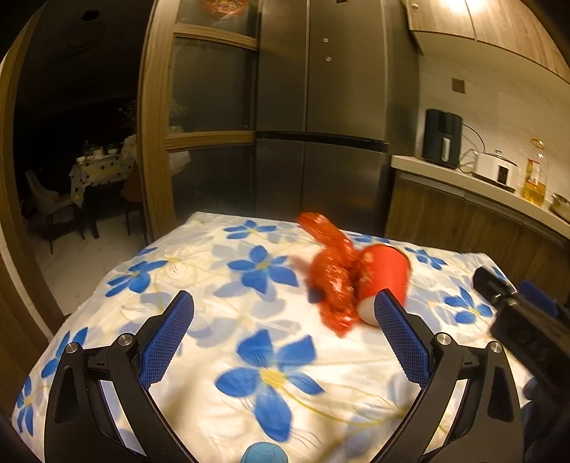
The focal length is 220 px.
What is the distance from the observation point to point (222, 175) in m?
1.183

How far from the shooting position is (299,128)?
0.913 m

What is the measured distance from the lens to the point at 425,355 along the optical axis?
58mm

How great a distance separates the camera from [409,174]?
2.527ft

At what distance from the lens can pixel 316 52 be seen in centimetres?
70.5

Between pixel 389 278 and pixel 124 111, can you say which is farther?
pixel 124 111

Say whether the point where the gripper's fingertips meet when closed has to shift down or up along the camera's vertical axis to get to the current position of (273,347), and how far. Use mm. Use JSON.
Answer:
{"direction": "down", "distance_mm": 73}

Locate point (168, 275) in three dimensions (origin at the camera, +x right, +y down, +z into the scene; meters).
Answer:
(-0.157, 0.058, 0.268)

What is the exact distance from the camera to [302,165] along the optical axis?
968mm

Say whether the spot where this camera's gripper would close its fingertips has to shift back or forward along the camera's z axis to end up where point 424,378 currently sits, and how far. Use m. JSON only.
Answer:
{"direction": "back", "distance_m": 0.078}

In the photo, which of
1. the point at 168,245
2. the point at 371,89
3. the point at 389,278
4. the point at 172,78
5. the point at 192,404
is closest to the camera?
the point at 192,404

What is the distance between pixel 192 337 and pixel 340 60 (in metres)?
0.972

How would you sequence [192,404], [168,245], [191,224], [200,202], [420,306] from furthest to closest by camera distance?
[200,202], [191,224], [168,245], [420,306], [192,404]

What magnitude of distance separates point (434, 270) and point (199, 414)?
394 mm

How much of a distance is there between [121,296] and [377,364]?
0.992 ft

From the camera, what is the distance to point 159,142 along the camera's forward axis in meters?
0.801

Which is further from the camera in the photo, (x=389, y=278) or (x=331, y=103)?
(x=331, y=103)

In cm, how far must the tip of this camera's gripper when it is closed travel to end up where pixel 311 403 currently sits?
10.4

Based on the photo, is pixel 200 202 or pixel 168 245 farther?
pixel 200 202

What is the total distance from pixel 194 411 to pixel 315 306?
0.174 meters

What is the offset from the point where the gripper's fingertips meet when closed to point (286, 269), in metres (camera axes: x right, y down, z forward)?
(0.005, 0.017, 0.182)

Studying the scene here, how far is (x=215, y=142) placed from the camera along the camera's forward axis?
1.018 meters

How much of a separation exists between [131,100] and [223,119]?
160.6 cm

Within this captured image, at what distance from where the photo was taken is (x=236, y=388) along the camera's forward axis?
14.2 cm

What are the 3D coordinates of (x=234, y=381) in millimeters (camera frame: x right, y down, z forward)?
(-41, 122, 148)

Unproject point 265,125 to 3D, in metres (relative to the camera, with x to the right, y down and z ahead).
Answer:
(-0.096, -0.561, 1.047)

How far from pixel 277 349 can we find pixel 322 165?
2.726ft
